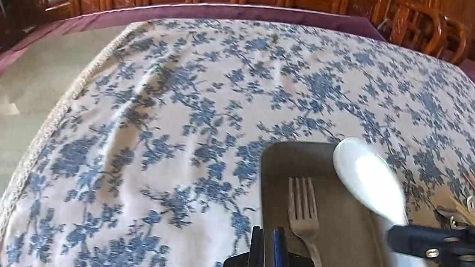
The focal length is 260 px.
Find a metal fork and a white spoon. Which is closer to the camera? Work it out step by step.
Metal fork: pixel (303, 215), depth ≈ 24.3 cm
White spoon: pixel (364, 173), depth ≈ 17.2 cm
Comparison: 17.2 < 24.3
Closer to the camera: white spoon
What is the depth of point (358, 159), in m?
0.174
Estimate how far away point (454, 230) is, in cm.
13.3
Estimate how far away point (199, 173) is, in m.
0.267
